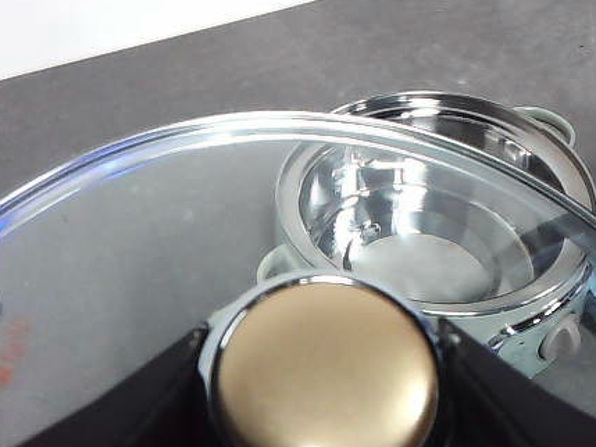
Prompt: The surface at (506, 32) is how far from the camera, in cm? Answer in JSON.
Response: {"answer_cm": 85.4}

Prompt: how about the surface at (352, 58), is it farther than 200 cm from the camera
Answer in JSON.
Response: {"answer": false}

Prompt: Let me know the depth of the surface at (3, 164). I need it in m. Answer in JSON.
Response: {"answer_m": 0.731}

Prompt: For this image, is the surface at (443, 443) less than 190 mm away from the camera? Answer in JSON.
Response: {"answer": true}

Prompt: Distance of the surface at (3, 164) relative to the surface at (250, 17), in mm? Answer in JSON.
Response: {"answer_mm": 402}

